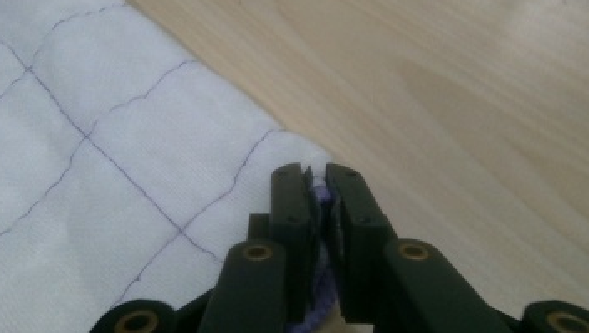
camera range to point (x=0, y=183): 11.3 cm
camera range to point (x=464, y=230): 11.6 cm
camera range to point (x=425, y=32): 14.6 cm
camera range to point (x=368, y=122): 13.1 cm
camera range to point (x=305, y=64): 14.3 cm
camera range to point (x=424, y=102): 13.4 cm
